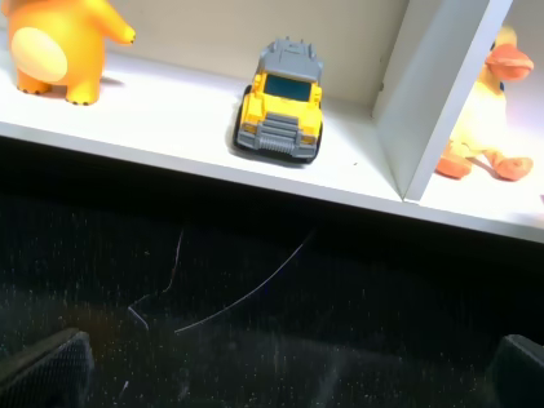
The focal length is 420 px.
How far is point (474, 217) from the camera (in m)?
0.30
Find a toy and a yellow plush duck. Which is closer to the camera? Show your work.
Toy: at (279, 124), depth ≈ 27.9 cm
Yellow plush duck: at (480, 129), depth ≈ 34.4 cm
Depths: 27.9 < 34.4
Answer: toy
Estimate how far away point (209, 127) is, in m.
0.34
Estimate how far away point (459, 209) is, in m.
0.30
